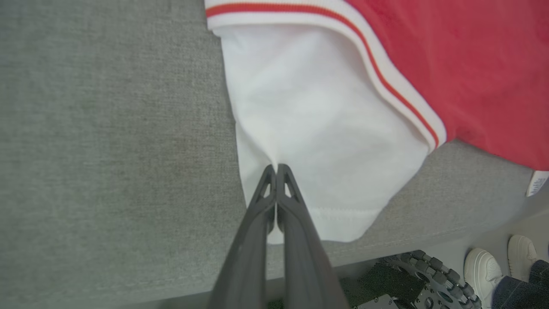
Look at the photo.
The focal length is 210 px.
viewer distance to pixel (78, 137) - 8 cm
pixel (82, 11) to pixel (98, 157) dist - 6 cm
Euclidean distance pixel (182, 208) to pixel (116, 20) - 9 cm
